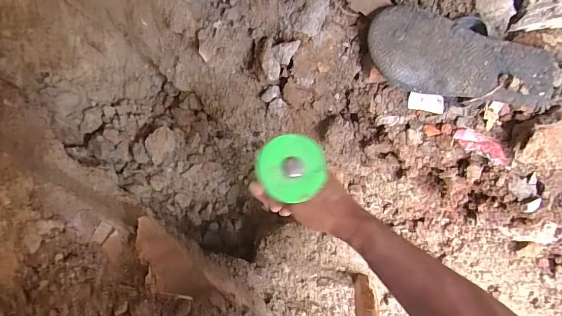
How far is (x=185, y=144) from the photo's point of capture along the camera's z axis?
0.707 metres

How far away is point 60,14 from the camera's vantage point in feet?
2.493

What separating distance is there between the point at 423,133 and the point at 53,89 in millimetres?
671

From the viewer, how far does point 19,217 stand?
1.719 feet

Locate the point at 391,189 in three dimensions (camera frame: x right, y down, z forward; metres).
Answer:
(0.198, 0.056, 0.663)

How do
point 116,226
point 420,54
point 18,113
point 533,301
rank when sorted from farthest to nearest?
point 533,301, point 18,113, point 116,226, point 420,54

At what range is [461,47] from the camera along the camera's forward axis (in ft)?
1.674

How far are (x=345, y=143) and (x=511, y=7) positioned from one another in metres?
0.310

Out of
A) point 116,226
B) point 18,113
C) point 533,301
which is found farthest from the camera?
point 533,301

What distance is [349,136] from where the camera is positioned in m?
0.603

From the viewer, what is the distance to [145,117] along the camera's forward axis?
28.96 inches

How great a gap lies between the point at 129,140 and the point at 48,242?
0.833 ft

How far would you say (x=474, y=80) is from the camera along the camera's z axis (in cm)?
51.1

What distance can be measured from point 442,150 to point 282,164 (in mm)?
284

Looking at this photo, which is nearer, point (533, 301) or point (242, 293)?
point (242, 293)

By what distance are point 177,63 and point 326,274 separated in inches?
17.81

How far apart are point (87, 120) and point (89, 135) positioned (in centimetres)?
3.0

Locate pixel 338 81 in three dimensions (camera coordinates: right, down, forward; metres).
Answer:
(0.088, -0.116, 0.569)

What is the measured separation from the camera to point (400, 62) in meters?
0.516

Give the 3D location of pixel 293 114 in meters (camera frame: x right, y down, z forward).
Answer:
(0.023, -0.073, 0.633)

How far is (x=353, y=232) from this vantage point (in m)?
0.417

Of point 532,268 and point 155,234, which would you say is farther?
point 532,268

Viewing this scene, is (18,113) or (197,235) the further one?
(197,235)
